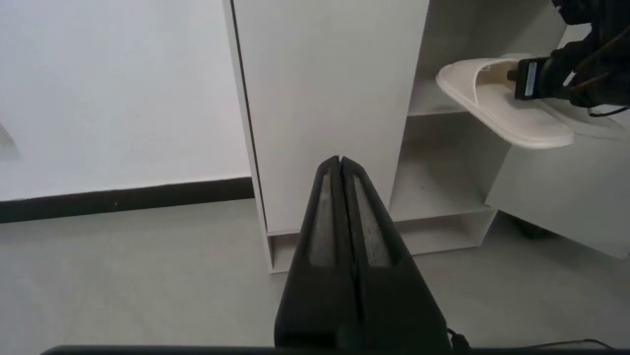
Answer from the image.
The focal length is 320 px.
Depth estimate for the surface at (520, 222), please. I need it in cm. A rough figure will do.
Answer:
The depth of the surface at (520, 222) is 73 cm.
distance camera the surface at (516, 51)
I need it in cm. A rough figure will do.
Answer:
The scene depth at the surface at (516, 51) is 51 cm.
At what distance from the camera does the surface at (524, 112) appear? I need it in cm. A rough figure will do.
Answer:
The surface at (524, 112) is at a depth of 34 cm.
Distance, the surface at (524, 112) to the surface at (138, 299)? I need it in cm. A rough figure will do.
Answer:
The direct distance between the surface at (524, 112) and the surface at (138, 299) works out to 69 cm.
